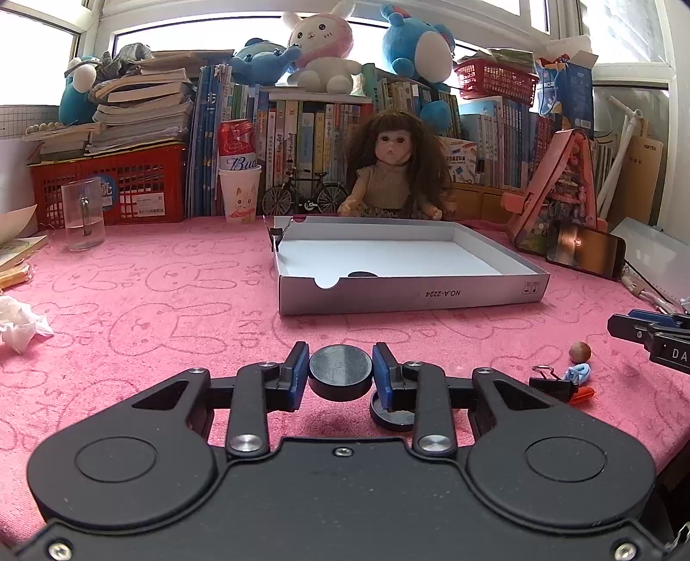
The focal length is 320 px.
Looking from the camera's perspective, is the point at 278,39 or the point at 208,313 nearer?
the point at 208,313

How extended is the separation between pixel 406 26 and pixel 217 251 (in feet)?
2.064

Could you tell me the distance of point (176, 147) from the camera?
0.490 m

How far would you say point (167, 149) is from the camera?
1.602 feet

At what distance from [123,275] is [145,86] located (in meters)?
0.388

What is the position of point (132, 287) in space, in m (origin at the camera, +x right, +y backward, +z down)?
(-0.219, -0.283, 0.016)

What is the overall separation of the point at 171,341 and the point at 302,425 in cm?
12.3

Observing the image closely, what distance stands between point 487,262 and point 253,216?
403mm

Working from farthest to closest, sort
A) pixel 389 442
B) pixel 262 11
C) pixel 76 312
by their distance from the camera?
1. pixel 262 11
2. pixel 76 312
3. pixel 389 442

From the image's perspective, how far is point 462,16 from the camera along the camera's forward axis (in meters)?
0.642

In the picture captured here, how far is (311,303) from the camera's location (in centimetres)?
26.4

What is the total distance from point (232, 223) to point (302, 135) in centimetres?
23.0

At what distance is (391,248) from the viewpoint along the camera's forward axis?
1.520 ft

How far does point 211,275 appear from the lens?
1.083ft

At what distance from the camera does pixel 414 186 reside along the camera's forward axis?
0.549 m

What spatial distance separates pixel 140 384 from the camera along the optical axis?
6.57 inches

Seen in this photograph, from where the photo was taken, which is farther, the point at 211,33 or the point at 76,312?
the point at 211,33

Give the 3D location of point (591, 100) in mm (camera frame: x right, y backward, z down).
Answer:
(704, -609, -486)

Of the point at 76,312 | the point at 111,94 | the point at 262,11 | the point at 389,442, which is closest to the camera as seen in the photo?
the point at 389,442

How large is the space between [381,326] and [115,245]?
1.349 ft

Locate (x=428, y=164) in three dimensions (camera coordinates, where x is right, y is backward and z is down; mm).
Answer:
(149, -531, -189)

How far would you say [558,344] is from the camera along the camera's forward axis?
0.813 ft

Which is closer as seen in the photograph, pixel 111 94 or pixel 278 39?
pixel 111 94
